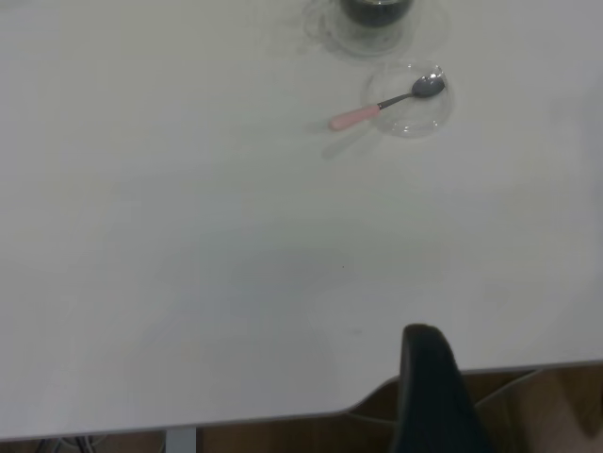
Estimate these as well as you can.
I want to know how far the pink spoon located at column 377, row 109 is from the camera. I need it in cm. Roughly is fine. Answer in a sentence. It's 57 cm away.
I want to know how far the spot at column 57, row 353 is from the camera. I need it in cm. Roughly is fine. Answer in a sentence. It's 47 cm away.
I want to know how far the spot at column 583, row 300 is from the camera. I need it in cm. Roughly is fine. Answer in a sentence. It's 49 cm away.
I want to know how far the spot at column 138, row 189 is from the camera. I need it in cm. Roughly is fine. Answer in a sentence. It's 53 cm away.
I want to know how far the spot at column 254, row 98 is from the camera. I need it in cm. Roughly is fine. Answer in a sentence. It's 58 cm away.
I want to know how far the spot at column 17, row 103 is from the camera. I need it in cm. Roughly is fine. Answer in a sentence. It's 57 cm away.
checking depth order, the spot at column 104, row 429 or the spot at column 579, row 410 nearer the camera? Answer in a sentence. That would be the spot at column 104, row 429.
